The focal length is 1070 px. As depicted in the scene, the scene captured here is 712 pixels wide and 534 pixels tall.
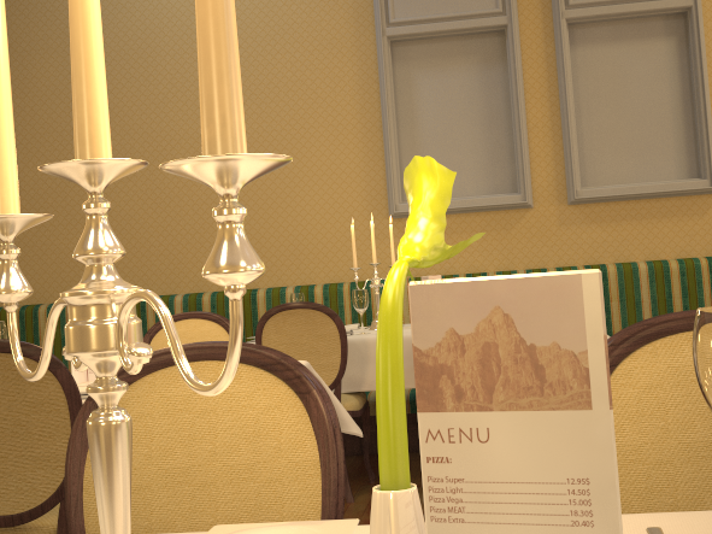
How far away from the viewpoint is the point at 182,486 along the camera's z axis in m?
1.63

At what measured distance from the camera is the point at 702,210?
6929mm

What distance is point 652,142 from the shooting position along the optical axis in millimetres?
7040

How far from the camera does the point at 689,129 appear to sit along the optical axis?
7008mm

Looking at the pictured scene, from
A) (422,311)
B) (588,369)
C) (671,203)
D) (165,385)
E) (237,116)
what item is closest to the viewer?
(237,116)

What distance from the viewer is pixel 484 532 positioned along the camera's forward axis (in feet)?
2.06

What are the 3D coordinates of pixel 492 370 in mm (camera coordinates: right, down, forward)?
(79, 60, 623)

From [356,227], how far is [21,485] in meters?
4.65

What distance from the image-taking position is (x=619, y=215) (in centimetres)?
699

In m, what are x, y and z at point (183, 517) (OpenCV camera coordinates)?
(-0.26, 0.38, 1.62)

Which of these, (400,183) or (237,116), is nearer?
(237,116)

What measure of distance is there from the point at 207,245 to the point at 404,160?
146 centimetres

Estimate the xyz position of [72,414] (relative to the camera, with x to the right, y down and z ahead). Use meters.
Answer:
(-0.71, 0.37, 2.67)

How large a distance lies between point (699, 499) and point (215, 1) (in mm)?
1221

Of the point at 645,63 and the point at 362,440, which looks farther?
the point at 645,63

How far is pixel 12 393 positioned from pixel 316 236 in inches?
182

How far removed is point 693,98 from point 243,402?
6.00 metres

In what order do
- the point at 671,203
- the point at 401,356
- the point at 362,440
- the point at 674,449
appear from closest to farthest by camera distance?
the point at 401,356 → the point at 674,449 → the point at 362,440 → the point at 671,203

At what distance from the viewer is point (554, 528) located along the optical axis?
0.61 m

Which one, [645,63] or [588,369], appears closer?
[588,369]

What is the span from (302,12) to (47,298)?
266 centimetres

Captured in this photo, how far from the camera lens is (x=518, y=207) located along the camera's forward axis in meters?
7.06

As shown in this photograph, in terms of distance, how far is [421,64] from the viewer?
23.7 ft
